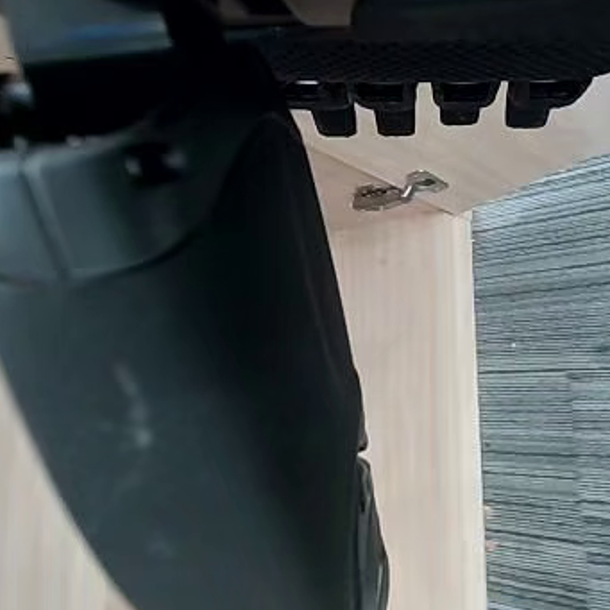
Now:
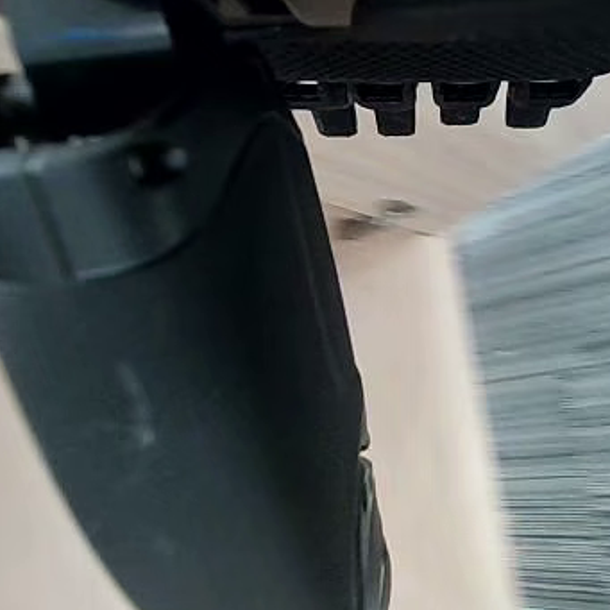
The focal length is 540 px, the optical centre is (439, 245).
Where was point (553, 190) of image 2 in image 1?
[585, 175]
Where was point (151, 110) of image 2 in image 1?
on the gripper
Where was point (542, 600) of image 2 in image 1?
[518, 594]
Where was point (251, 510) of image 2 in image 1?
on the gripper
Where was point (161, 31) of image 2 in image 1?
on the gripper
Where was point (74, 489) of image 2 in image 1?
on the gripper
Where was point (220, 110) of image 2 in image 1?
on the gripper
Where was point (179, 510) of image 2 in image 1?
on the gripper
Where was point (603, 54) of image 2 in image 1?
on the gripper
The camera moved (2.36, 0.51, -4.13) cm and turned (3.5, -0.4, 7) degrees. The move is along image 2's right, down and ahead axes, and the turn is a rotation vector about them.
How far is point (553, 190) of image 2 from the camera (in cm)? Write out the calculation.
In image 1: (585, 175)
Lens distortion: small
Without the rotation = (585, 175) rotated by (-3.5, 0.4, -7) degrees = (580, 191)
Shift in x = 580 − 553 = 27 px
Pixels from centre = 580 − 439 = 141 px
Depth = (focal length × move right − pixels from centre × move ahead) ÷ shift = (540 × 2.36 − 141 × (-4.13)) ÷ 27 = (1274.4 − (-582.33)) ÷ 27 = 1856.73 ÷ 27 = 68.8 cm
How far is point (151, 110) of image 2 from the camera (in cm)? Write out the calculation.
In image 1: it moves with the camera, so can't triangulate
Depth by eye ≈ 4.9 cm
